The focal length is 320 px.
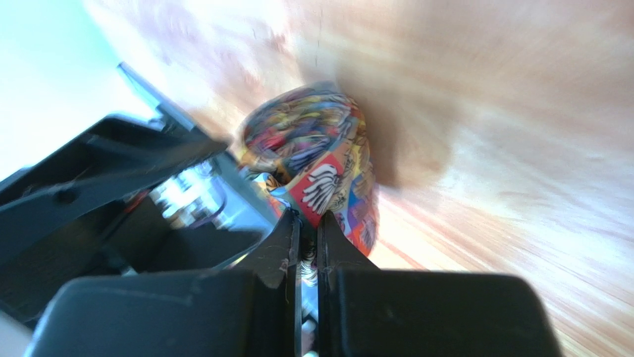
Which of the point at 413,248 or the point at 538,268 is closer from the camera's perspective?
the point at 538,268

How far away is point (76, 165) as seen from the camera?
0.576 feet

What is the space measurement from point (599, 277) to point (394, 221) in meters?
0.11

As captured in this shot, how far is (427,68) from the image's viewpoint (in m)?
0.12

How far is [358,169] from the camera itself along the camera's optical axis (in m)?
0.14

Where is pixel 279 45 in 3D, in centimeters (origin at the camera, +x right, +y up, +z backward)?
(-2.0, 7.7, -18.6)

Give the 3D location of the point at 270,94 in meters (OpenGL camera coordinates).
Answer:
(-0.031, 0.061, -0.235)

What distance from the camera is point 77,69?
2.277ft

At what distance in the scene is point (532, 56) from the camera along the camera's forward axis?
9.1 centimetres

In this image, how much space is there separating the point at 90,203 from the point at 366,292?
0.562ft

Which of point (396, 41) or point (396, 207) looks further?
point (396, 207)

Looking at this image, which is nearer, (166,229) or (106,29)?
(166,229)

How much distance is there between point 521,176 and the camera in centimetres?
11.9

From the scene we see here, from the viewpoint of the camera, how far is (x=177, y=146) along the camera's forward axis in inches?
7.18

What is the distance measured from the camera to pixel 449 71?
0.11 m

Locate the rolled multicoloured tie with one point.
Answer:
[327,159]

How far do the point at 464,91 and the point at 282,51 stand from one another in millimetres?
111
